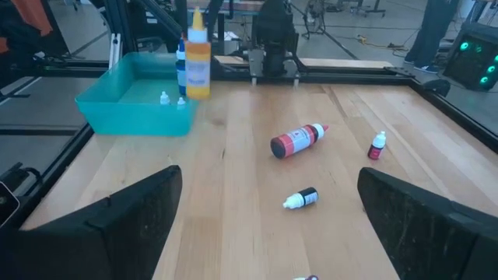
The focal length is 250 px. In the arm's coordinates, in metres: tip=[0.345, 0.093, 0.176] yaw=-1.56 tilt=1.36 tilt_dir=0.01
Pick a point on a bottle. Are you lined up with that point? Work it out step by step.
Bottle: at (296, 140)
Going straight down, the gripper lands: below the picture
Gap right in the picture ≈ 0.070 m
Gap up in the picture ≈ 0.253 m
Picture right, in the arm's axes = (cos(yaw), sin(yaw)) = (cos(-1.56), sin(-1.56)) = (0.011, -1.000)
Picture up, in the arm's axes = (-sin(yaw), cos(yaw)) = (1.000, 0.011)
Move = gap right × picture right + gap up × picture up = 0.070 × (0.011, -1.000) + 0.253 × (1.000, 0.011) = (0.254, -0.067) m
Goal = tip + move = (0.345, 0.093) + (0.254, -0.067) = (0.599, 0.026) m
Distance to move = √(0.254² + (-0.067)²) = 0.263 m
Lined up (within 0.02 m)? 0.263 ≥ 0.02, so no
